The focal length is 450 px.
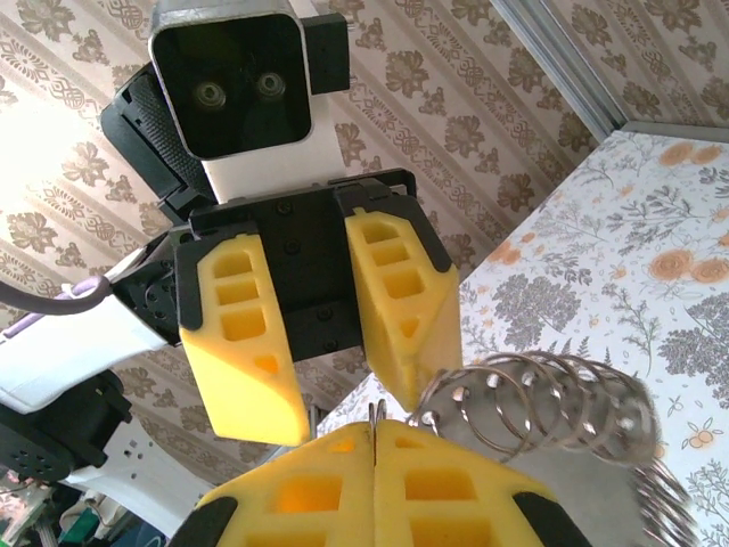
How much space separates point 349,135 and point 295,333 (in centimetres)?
57.3

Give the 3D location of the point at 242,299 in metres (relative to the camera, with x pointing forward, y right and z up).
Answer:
(0.124, -0.035, -0.007)

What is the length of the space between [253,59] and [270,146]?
0.03 metres

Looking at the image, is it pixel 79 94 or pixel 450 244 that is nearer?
pixel 79 94

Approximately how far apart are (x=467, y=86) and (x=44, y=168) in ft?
2.13

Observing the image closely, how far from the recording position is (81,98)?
2.054 feet

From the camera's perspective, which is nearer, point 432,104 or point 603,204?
point 603,204

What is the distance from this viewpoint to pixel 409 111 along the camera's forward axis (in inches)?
27.30

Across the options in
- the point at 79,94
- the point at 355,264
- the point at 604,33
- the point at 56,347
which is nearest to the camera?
the point at 355,264

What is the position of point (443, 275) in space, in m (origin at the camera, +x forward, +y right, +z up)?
(0.125, 0.021, -0.001)

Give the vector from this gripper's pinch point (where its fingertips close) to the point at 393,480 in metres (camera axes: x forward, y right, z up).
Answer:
(-0.026, 0.003, 0.004)

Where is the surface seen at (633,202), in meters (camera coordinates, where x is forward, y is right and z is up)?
(0.554, 0.334, 0.089)

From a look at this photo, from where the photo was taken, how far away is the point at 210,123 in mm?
138

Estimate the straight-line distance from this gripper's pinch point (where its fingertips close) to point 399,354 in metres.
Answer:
0.02

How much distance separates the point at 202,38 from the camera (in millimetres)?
122

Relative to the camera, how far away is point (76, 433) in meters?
0.39

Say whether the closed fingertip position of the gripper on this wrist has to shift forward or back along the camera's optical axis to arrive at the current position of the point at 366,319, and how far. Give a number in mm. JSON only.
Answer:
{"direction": "forward", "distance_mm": 51}

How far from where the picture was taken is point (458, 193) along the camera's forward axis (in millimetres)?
754

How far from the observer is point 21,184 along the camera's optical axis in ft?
2.15

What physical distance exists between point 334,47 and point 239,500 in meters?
0.13

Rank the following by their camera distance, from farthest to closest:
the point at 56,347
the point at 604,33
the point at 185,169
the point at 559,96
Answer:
the point at 559,96, the point at 604,33, the point at 56,347, the point at 185,169

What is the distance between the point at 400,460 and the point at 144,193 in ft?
2.37

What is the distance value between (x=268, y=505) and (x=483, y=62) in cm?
73.9

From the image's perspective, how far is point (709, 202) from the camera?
0.47 metres

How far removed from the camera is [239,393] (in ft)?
0.35

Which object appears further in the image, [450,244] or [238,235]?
[450,244]

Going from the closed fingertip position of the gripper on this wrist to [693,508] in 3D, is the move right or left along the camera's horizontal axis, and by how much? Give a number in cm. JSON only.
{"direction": "right", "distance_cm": 23.3}
